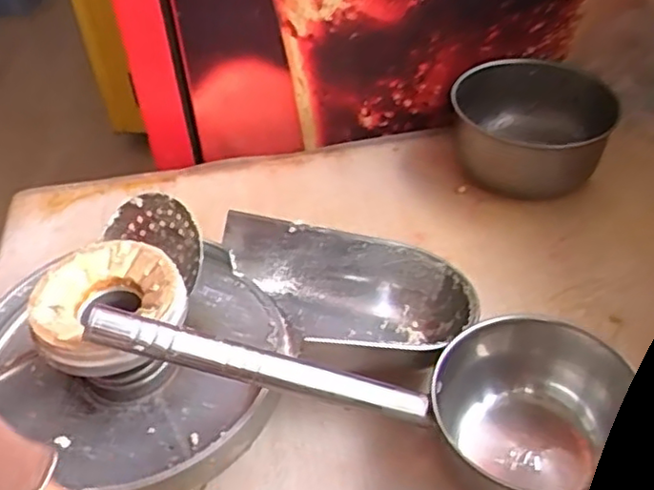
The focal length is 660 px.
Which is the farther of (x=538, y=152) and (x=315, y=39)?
(x=315, y=39)

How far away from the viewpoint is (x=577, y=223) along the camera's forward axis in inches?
28.32

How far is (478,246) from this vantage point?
0.695 metres

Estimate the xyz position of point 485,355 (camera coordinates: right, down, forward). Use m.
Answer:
(0.122, 0.085, 0.512)

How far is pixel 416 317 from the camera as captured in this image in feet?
1.999

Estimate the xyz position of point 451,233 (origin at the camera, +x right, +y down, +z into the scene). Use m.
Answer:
(0.133, -0.013, 0.710)

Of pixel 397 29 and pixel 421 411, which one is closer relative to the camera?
pixel 421 411

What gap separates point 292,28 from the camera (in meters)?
0.766

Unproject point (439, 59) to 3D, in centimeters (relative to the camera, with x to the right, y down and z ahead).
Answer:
(13.4, -22.2, 79.5)

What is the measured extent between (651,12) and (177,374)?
66.0 cm

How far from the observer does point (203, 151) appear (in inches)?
33.38

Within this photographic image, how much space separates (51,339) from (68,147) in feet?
6.651

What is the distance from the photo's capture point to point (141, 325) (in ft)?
1.392

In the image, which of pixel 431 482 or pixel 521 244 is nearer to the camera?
pixel 431 482

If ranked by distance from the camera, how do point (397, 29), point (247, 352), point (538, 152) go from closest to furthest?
point (247, 352) < point (538, 152) < point (397, 29)

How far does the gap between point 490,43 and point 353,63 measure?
164 mm

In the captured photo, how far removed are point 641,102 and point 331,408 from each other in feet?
1.901

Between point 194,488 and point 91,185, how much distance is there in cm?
45.3

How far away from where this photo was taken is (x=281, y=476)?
1.710ft

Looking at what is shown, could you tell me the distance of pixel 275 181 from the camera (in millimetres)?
789

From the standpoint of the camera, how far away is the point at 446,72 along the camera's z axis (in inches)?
31.67

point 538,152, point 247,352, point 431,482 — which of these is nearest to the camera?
point 247,352

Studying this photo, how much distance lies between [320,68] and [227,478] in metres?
0.491
